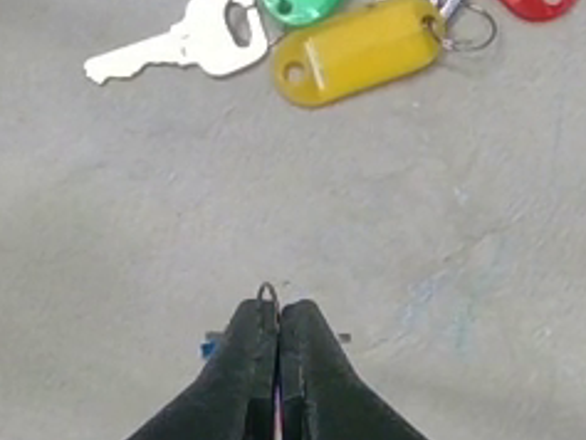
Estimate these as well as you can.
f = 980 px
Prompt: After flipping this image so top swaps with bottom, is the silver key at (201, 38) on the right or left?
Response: Left

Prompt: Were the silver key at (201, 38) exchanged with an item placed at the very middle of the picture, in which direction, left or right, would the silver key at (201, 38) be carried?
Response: Right

